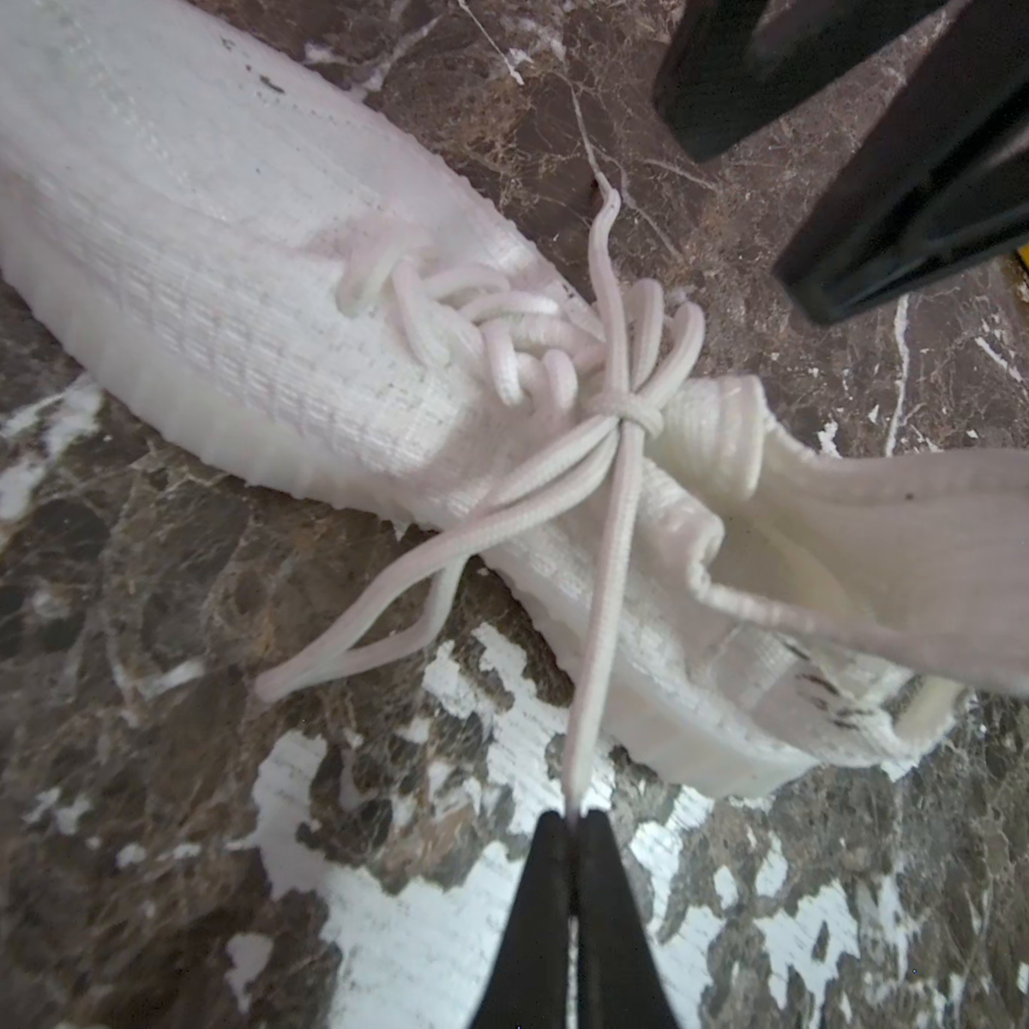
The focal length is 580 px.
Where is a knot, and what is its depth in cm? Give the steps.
Position in the image: (628, 405)
Endpoints: (595, 397), (663, 422)
Size in the image = √((663 - 595)² + (422 - 397)²) = 72 px
Actual size ≈ 1.3 cm
Distance from the camera = focal length × actual size / size in the image = 580 × 1.3 / 72 = 10.5 cm
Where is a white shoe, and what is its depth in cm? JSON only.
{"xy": [285, 284], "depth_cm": 10.5}
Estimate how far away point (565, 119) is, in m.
0.21
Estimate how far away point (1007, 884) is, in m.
0.21
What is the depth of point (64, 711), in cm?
10.8
